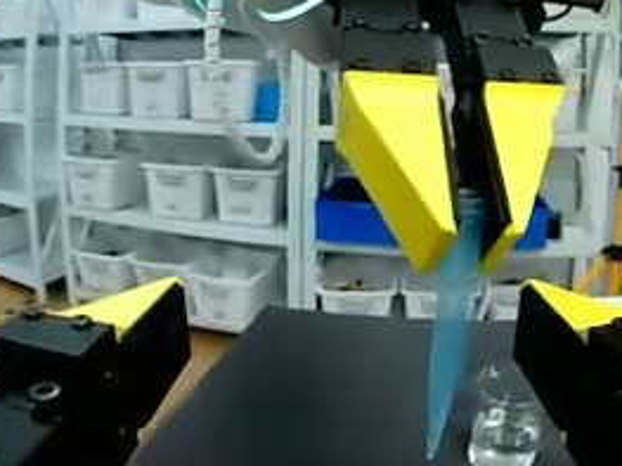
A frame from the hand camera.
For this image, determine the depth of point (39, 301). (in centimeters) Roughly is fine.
232cm
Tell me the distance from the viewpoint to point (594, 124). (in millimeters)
1865mm
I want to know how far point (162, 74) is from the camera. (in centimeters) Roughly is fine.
192cm
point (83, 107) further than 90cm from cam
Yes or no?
yes
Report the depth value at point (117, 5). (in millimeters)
1919mm
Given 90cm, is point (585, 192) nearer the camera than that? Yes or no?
no
